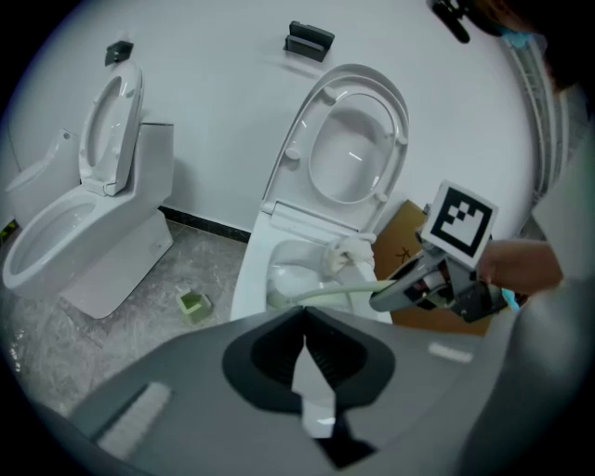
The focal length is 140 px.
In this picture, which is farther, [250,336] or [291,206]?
[291,206]

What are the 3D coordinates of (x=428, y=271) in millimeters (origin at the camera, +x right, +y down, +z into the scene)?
(144, 39, 124)

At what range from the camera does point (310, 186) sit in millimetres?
381

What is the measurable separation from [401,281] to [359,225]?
0.34 metres

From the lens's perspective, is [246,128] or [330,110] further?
[246,128]

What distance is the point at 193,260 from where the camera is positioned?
24.24 inches

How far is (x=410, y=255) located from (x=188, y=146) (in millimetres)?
1213

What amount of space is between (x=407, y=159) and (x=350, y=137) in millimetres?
465

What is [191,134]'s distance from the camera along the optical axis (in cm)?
47.0

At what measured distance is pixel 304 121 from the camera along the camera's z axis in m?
0.30

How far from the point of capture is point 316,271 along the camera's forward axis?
476 millimetres

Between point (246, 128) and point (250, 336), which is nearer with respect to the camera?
point (250, 336)

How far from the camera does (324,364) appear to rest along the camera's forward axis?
7.8cm

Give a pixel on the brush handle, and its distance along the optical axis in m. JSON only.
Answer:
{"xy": [348, 289], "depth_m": 0.221}

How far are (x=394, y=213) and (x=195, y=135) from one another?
114.9 centimetres

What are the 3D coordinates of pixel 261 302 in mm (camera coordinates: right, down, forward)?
(-62, 105, 208)

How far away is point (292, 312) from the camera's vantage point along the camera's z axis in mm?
92

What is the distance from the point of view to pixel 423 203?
2.357 ft
